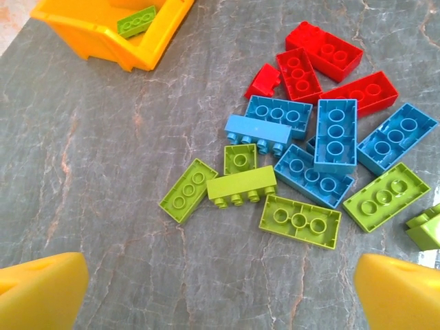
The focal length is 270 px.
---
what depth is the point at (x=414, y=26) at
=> Approx. 29.4 cm
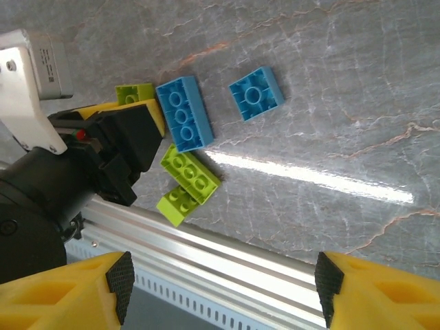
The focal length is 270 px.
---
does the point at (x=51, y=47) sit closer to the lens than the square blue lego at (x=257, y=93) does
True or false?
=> True
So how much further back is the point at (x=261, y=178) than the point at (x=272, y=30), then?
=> Approx. 4.5 cm
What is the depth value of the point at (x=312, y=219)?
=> Approx. 24.2 cm
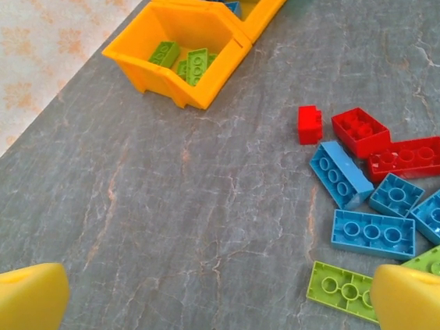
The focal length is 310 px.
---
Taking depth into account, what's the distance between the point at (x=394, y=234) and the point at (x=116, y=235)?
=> Approx. 30.0 cm
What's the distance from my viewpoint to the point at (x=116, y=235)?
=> Approx. 37.5 cm
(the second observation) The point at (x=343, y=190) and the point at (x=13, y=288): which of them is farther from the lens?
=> The point at (x=343, y=190)
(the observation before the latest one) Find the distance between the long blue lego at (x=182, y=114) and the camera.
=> Approx. 24.8 cm
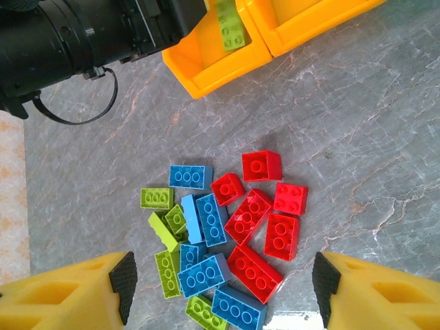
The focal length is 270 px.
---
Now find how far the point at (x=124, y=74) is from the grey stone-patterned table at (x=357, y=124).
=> Approx. 42.0 cm
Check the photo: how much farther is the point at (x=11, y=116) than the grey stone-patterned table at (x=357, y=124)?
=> Approx. 51.3 cm
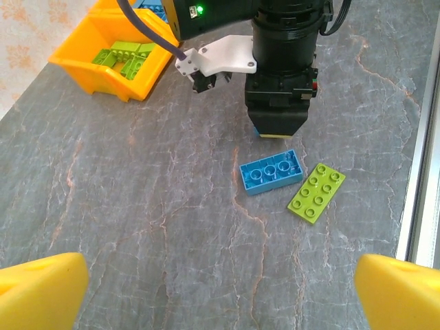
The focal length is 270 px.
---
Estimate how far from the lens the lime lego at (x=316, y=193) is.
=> Approx. 28.6 cm
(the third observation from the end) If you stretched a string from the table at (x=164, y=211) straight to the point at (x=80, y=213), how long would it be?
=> Approx. 12.9 cm
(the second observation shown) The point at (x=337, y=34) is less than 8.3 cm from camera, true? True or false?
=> False
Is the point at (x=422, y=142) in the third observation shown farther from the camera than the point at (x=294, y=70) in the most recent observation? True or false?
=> True
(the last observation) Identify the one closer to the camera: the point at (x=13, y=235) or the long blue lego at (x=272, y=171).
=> The long blue lego at (x=272, y=171)
